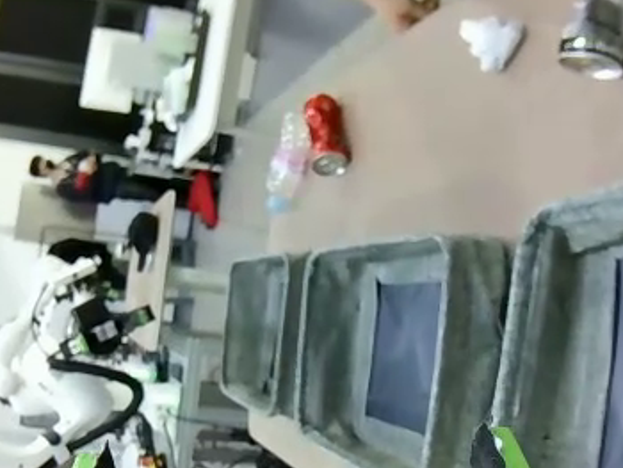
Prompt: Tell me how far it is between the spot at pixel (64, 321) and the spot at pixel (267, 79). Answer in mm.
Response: 4021

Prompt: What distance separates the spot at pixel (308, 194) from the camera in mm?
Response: 1053

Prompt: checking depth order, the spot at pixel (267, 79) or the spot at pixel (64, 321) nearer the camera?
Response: spot at pixel (64, 321)

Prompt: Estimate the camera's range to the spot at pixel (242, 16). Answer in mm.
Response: 1972

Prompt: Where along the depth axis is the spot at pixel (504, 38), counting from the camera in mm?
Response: 572

